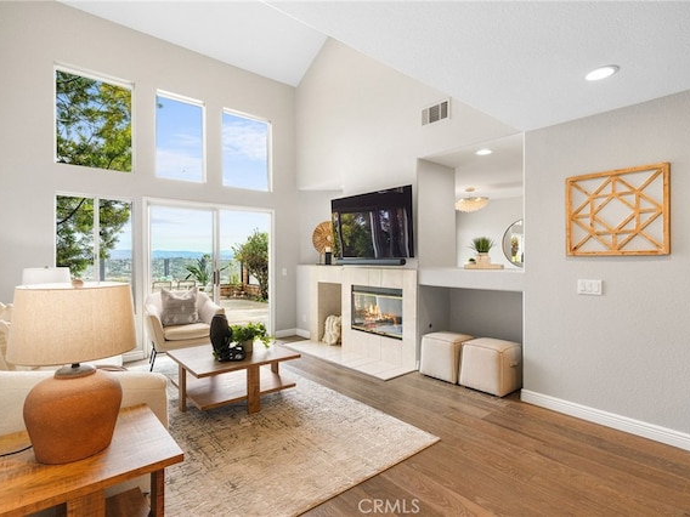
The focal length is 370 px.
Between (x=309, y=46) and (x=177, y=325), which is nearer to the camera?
(x=177, y=325)

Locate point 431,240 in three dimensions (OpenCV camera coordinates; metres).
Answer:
(1.07, -0.22, 4.57)

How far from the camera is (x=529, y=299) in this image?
3385 mm

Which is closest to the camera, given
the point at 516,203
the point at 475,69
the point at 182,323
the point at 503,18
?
the point at 503,18

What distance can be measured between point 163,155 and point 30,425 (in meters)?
4.52

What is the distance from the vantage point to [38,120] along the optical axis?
14.0 feet

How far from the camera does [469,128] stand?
389 centimetres

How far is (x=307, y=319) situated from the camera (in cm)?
620

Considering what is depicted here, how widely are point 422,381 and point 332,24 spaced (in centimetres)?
338

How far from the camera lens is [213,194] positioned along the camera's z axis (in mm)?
5523

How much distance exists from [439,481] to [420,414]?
3.08 ft

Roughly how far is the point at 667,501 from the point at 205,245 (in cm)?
539

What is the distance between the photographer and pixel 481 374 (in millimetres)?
3588

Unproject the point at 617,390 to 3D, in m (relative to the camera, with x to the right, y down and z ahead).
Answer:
(2.09, 1.01, 2.85)

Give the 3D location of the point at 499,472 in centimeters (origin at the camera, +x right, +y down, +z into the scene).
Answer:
(95, 131, 228)

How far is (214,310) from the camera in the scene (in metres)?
4.61

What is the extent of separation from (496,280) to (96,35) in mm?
5562

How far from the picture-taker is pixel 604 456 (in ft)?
8.05

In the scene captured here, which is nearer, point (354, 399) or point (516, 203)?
point (354, 399)

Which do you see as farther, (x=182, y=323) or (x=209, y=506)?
(x=182, y=323)

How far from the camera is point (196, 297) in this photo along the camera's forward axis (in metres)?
4.72

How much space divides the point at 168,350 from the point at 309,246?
3095 millimetres

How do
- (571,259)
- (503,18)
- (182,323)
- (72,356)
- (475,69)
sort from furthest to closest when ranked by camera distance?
1. (182,323)
2. (571,259)
3. (475,69)
4. (503,18)
5. (72,356)
